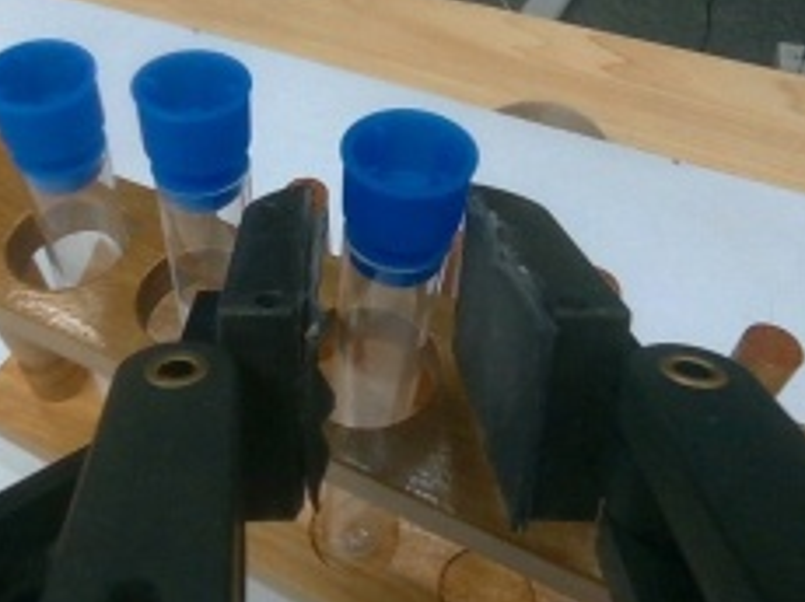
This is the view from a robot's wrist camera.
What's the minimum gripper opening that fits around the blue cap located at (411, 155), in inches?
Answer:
0.5
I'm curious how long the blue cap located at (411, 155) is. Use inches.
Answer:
0.7
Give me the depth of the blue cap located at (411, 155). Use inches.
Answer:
3.1
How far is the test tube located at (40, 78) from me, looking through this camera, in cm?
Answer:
11.0
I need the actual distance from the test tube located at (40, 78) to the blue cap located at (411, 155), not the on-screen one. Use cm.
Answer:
6.0
